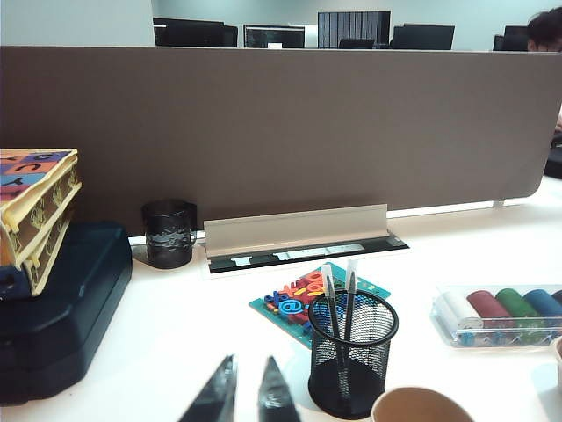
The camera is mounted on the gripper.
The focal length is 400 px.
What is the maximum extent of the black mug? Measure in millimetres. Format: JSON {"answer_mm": 118}
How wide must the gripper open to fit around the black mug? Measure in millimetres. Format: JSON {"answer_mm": 78}
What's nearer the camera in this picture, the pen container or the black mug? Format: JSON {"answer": "pen container"}
